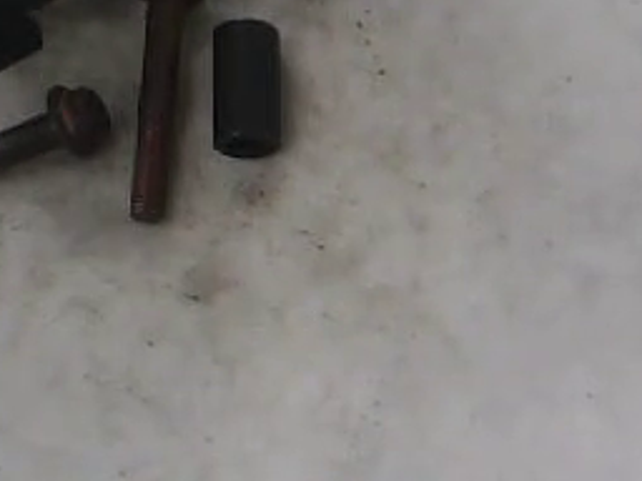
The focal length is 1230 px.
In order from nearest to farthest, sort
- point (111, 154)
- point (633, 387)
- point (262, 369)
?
point (633, 387) → point (262, 369) → point (111, 154)

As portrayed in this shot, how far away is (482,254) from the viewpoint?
309mm

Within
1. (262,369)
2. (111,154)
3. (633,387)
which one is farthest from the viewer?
(111,154)

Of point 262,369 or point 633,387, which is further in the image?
point 262,369

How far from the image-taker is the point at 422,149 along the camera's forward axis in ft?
1.059

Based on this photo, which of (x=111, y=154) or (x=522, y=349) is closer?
(x=522, y=349)

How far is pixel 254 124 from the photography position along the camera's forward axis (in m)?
0.323

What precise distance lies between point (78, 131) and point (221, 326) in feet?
0.220

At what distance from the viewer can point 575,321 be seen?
297 mm

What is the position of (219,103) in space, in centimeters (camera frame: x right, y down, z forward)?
(-2.7, -3.6, 32.9)

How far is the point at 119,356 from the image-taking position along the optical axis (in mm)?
330

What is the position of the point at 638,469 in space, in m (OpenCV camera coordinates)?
(0.074, 0.054, 0.283)

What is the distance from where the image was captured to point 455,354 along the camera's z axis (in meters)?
0.304

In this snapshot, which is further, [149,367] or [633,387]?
[149,367]

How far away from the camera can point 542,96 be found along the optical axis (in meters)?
0.317

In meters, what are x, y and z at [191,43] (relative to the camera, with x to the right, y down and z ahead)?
(-0.036, -0.055, 0.352)

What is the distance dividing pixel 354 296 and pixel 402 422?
0.035 m

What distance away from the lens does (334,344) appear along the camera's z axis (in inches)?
12.36

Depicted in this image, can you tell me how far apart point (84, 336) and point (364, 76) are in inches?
4.07

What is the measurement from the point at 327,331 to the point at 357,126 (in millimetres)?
57

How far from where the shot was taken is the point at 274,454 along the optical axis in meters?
0.310

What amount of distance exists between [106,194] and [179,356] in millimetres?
53

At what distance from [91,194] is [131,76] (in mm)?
36
